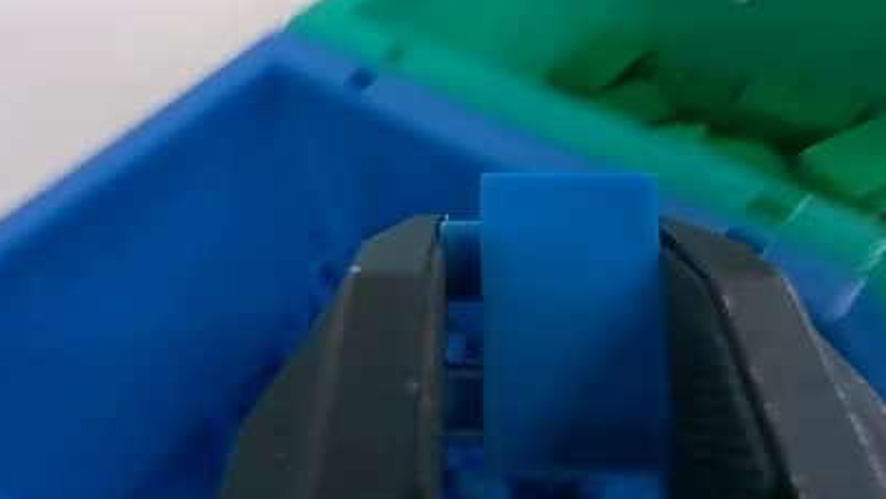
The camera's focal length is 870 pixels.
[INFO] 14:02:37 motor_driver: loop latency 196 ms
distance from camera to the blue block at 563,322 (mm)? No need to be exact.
85 millimeters
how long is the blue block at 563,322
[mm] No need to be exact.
30 millimeters
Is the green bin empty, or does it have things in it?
It has things in it
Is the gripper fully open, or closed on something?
Closed on a blue block
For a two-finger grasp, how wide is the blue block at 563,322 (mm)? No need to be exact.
18 millimeters
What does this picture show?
A dark gripper holds a blue block above a blue bin, next to a green bin with green pieces in it.
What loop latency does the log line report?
The log line reports a loop latency of 196 ms.
